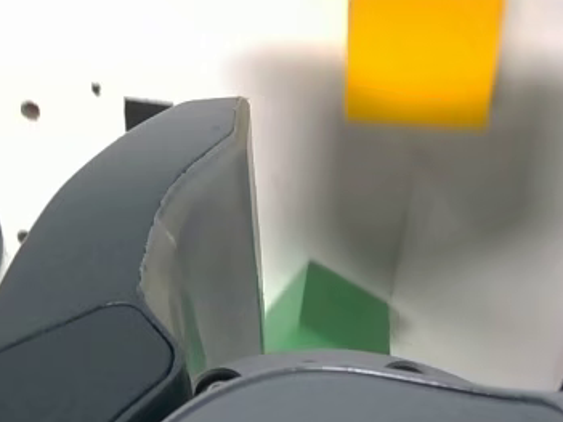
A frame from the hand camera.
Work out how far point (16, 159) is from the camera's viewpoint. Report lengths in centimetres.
25.8 cm.

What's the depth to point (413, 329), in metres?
0.277 m.

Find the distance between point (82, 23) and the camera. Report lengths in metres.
0.221 m.

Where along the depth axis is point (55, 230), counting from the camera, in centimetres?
8.6 cm.

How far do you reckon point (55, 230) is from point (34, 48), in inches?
6.7 in.

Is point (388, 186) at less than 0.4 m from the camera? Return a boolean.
True

